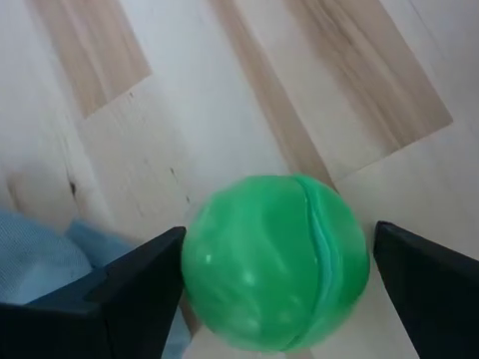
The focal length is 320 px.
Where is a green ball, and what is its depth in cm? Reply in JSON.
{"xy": [275, 259], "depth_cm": 7.8}
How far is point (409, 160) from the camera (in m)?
0.106
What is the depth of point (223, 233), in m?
0.083
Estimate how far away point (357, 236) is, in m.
0.089
